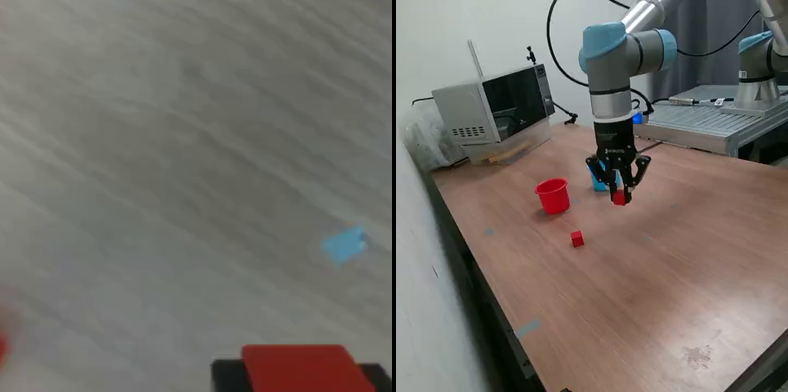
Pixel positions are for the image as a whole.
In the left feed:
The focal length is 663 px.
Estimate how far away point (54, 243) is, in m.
0.26
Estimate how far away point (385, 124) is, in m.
0.24
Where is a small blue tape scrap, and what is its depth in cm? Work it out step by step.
Location: (344, 245)
Edge pixels: (327, 254), (366, 235)
Apparent size = sqrt((366 - 327)^2 + (254 - 235)^2) = 43 px
Real size: about 1.6 cm
Distance = focal length * real size / apparent size = 663 * 1.6 / 43 = 24.7 cm
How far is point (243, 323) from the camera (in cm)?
26.4
